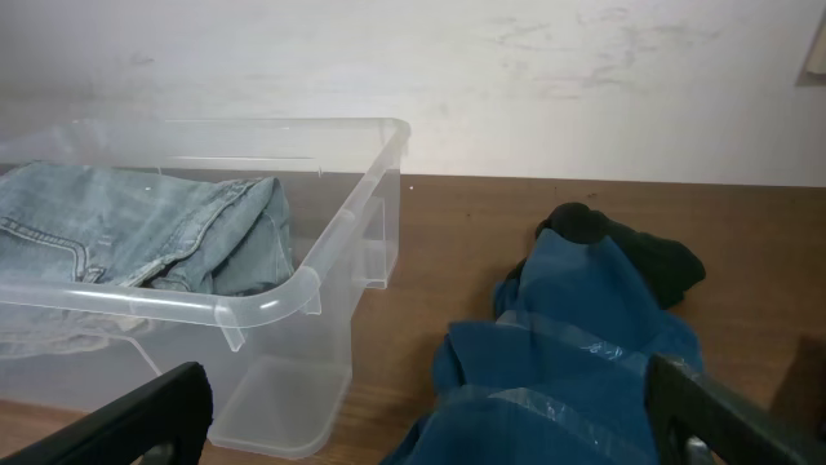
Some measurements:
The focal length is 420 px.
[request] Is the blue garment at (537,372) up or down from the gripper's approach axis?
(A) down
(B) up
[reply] A
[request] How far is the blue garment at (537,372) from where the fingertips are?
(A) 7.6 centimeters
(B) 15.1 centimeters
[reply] B
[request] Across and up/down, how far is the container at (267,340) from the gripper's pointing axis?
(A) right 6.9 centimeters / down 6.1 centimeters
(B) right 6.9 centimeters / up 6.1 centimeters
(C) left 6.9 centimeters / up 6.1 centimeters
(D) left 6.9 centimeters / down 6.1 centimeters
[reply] D
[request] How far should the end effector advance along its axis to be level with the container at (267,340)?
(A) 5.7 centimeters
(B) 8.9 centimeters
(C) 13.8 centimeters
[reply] B
